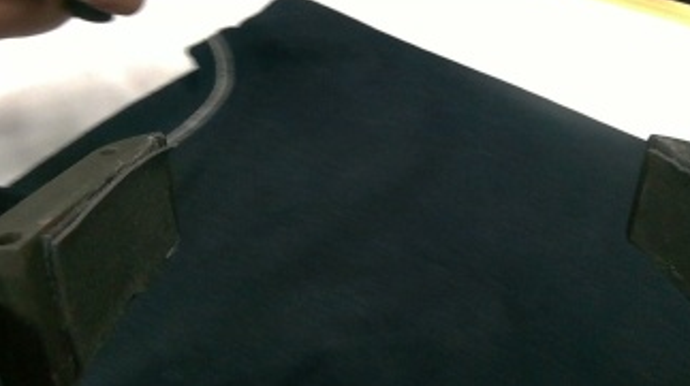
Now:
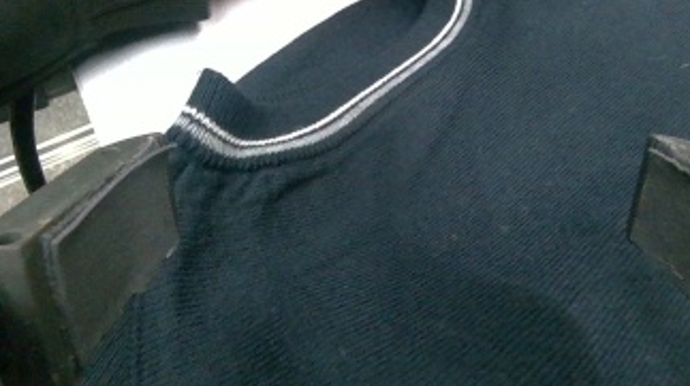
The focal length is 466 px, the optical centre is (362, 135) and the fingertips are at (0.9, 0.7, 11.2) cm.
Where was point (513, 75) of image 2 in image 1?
[251, 146]
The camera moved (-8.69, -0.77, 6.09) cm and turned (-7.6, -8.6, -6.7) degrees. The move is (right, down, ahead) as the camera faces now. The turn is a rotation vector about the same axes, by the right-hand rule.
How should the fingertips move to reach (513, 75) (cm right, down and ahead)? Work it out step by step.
Match in image 1: (251, 146)
Lens distortion: small
With the camera's turn undone = (251, 146) rotated by (7.6, 8.6, 6.7) degrees = (325, 76)
Parallax in x = 325 - 513 = -188 px
Pixels from centre = 325 - 362 = -37 px
Depth = (focal length · move right - pixels from centre · move ahead) / parallax = (466 · (-8.69) - (-37) · 6.09) / (-188) = (-4049.54 - (-225.33)) / (-188) = -3824.21 / (-188) = 20.3 cm
Right of the camera = (x - centre x) · depth / focal length = (513 - 362) · 20.3 / 466 = 6.6 cm
Down from the camera = (y - centre y) · depth / focal length = (75 - 135) · 20.3 / 466 = -2.6 cm
Offset = (right, down, depth) - fingertips = (6.6, -2.6, 20.3) - (0.9, 0.7, 11.2) = (5.7, -3.3, 9.1) cm
Would the fingertips close on that exact spot? no
